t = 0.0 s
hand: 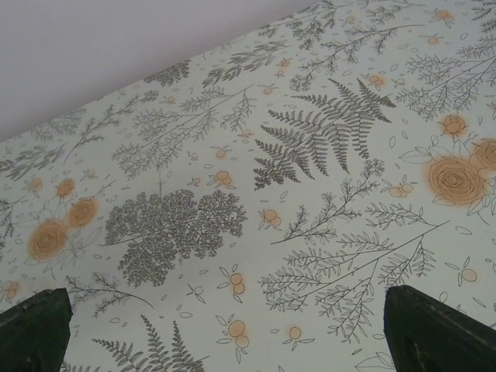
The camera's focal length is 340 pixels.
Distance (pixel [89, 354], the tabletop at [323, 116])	29.3 cm
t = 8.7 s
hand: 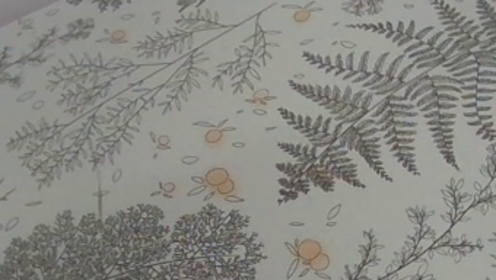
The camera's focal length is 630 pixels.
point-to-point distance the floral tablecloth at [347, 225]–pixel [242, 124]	7.7 cm
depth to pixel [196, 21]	37.2 cm
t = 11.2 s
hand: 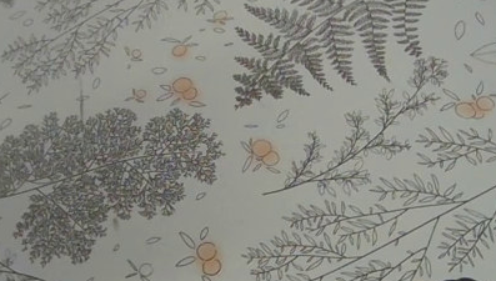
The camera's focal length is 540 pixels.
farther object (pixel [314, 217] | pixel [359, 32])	Pixel [359, 32]
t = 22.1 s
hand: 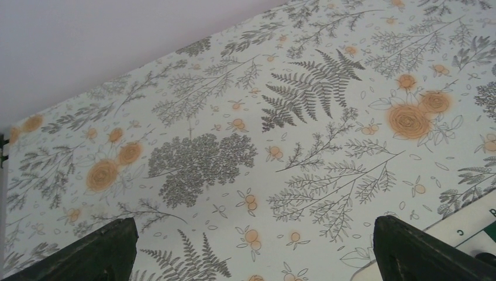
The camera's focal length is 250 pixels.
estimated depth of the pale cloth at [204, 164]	29.4 cm
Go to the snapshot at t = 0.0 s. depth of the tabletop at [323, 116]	33.2 cm
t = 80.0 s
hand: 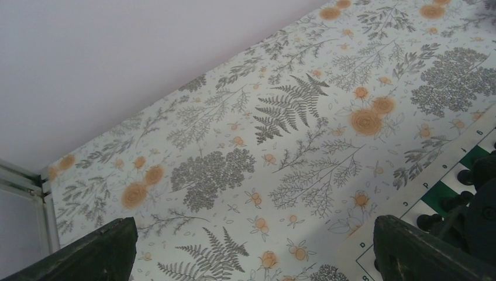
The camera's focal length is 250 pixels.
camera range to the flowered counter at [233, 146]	39.3 cm
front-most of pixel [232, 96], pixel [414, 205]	Pixel [414, 205]
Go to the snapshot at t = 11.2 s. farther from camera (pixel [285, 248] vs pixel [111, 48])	Pixel [111, 48]
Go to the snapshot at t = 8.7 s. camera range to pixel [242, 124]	32.7 cm
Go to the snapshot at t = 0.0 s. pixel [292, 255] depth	27.3 cm
